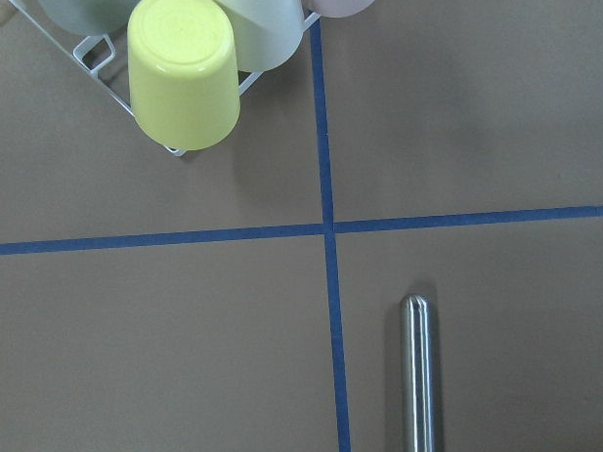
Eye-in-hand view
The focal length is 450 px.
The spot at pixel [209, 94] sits 269 mm from the camera.
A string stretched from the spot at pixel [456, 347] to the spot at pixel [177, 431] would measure 246 mm.
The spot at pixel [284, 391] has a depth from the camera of 384 mm.
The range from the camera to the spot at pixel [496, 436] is 377 mm.
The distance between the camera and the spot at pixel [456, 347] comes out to 384 mm.
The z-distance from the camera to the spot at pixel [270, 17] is 281 mm.
